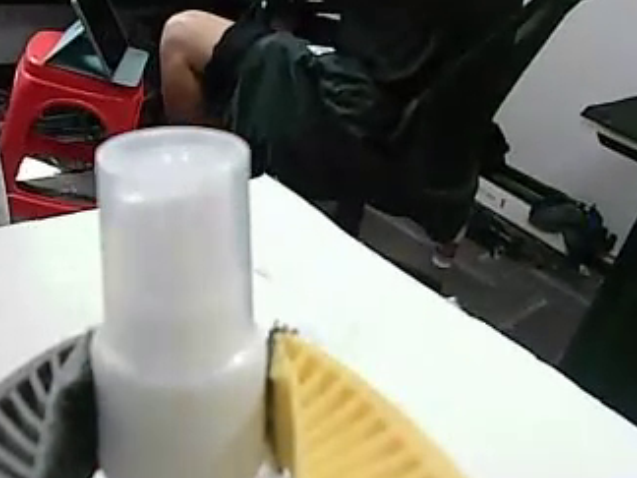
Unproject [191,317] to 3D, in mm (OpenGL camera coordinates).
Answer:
(-15, -10, -108)

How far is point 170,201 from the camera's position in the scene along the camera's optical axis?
103 mm

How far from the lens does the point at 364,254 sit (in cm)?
79.9

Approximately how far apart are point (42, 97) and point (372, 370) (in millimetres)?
1186

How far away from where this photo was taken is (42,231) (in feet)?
2.268

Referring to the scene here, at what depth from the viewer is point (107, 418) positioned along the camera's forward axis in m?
0.114

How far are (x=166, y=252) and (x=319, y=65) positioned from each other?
4.935 feet

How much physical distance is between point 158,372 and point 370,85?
148.6 cm

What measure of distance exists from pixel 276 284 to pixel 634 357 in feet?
3.625

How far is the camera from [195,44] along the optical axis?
173.5cm

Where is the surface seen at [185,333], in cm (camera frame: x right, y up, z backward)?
(-1.6, -1.2, -10.8)

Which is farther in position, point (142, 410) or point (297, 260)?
point (297, 260)

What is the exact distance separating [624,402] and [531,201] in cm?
91.7

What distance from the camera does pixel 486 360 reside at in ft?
2.315

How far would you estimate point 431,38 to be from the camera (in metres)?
1.527

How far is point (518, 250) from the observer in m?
2.512

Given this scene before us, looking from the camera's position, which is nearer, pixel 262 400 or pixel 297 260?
pixel 262 400

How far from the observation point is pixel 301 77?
1.584m

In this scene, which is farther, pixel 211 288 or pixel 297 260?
pixel 297 260

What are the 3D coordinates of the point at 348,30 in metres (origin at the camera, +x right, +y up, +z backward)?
(0.056, 0.378, -1.604)
